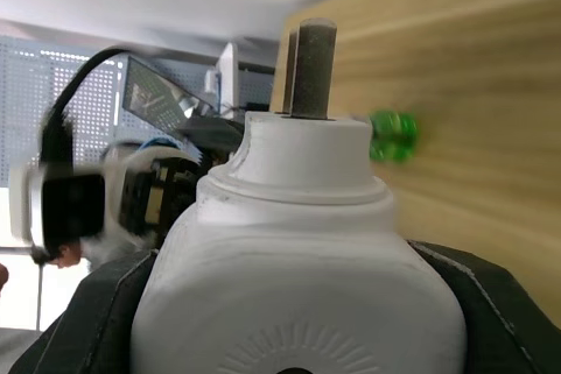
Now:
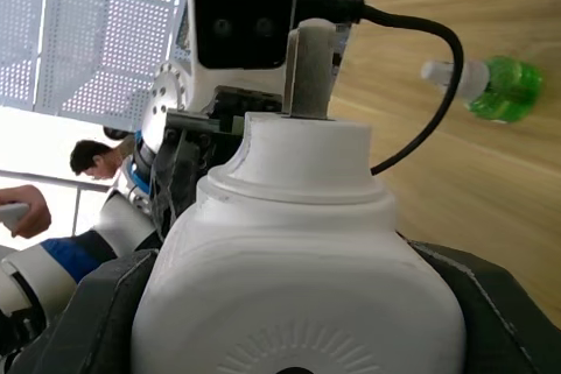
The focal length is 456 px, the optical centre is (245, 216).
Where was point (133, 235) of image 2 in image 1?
hidden
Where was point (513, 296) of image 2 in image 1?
on the gripper
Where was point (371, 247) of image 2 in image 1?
on the gripper
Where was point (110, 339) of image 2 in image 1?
on the gripper
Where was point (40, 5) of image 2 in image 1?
out of view
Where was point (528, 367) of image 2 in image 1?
on the gripper
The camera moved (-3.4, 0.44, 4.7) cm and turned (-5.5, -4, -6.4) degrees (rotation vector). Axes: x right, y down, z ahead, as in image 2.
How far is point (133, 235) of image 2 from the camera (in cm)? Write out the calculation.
Match in image 1: hidden, so can't triangulate
Depth ≈ 33.8 cm
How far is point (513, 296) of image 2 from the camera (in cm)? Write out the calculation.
Match in image 1: it moves with the camera, so can't triangulate
Depth ≈ 7.1 cm
